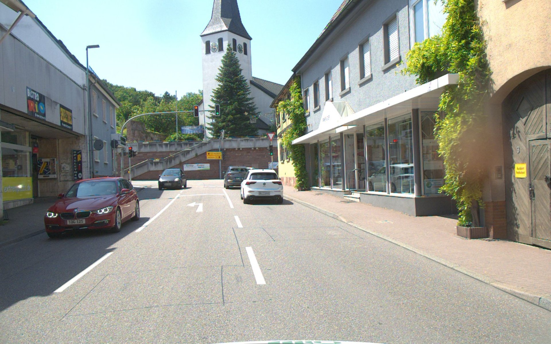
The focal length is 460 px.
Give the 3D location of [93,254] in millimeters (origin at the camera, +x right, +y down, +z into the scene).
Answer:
(-3670, 1607, 9133)

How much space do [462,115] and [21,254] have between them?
9.67 metres

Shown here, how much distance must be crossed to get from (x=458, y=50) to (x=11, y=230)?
41.3 feet

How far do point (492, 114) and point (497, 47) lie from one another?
125 cm

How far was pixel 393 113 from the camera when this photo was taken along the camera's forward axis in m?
14.3

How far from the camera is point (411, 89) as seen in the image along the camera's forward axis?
13.2 metres

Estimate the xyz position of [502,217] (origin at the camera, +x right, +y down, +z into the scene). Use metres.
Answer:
(4.47, 0.93, 9.32)

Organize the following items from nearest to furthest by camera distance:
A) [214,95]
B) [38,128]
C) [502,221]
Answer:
[502,221] → [38,128] → [214,95]

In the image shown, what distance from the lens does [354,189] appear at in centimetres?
1996

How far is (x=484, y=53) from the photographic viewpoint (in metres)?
9.32

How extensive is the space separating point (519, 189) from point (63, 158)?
23.6 metres

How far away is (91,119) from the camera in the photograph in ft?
89.4

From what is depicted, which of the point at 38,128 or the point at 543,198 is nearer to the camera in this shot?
the point at 543,198

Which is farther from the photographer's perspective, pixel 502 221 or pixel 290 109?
pixel 290 109

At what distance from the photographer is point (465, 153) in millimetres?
9448

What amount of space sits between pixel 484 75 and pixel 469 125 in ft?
3.24

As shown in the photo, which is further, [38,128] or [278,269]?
[38,128]

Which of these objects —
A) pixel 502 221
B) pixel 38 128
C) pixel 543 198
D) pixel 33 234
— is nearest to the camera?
pixel 543 198

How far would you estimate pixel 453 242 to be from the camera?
916 centimetres

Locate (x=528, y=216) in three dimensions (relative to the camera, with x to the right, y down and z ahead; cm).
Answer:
(468, 85, 871)

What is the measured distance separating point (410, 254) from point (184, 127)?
2508 inches

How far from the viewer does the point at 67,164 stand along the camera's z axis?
84.0ft

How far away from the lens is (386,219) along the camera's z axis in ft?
42.4
